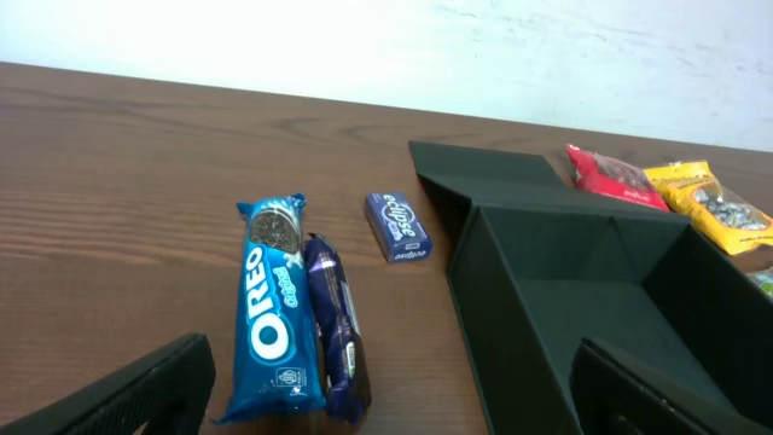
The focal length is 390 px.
Q: To stretch a string straight from the camera to one object, which needs the longer string, the dark blue packet at pixel [347, 380] or the small blue gum pack at pixel [401, 235]?
A: the small blue gum pack
Q: If this photo were mirrored horizontally, would the small blue gum pack at pixel [401, 235] appear to the left or right of the Oreo packet at pixel [278, 388]?
A: left
Q: Scanning the image like a line of Arabic text, which would you come to first, the small blue gum pack at pixel [401, 235] or the Oreo packet at pixel [278, 388]?
A: the small blue gum pack
Q: If the photo were a map with north at the top, would the dark blue packet at pixel [347, 380] be south of the small blue gum pack at pixel [401, 235]?
A: yes
